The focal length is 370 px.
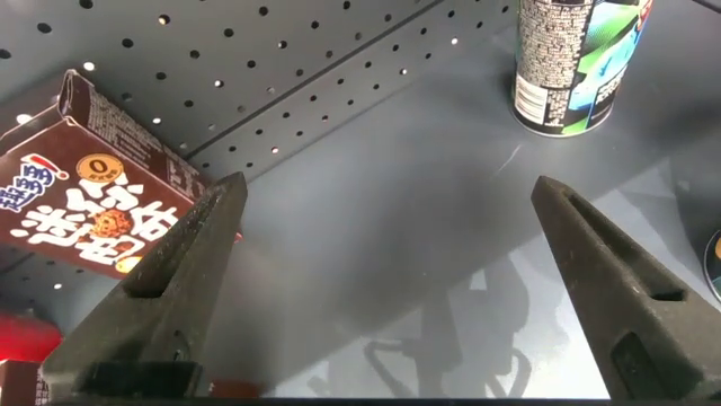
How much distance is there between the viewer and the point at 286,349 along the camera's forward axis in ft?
0.80

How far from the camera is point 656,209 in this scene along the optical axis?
0.21 m

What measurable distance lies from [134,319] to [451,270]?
0.19 meters

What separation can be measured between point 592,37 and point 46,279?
0.41 metres

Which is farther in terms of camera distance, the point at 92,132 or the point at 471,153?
the point at 471,153

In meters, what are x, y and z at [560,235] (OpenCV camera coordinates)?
(0.060, 0.008, 0.109)

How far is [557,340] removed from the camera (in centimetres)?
19.9

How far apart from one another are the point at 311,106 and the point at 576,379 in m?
0.24

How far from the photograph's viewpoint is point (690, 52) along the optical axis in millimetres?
254

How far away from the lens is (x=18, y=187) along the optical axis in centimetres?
18.6

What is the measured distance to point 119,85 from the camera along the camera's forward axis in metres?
0.22

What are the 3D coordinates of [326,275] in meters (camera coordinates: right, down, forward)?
(-0.023, 0.048, 0.258)

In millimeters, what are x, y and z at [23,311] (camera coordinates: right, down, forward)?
(-281, 88, 309)

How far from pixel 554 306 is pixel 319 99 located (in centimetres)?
21.4

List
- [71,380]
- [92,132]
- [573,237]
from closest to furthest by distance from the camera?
[71,380], [573,237], [92,132]

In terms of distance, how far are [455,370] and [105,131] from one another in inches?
8.99

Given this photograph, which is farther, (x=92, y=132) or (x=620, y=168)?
(x=620, y=168)

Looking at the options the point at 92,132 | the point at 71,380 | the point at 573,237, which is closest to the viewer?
the point at 71,380

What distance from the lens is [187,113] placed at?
0.820 feet

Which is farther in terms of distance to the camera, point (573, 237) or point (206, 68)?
point (206, 68)

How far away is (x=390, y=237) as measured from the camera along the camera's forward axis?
0.842ft

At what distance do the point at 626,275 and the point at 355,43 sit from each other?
0.23 metres

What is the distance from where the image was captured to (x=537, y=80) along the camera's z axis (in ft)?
0.72
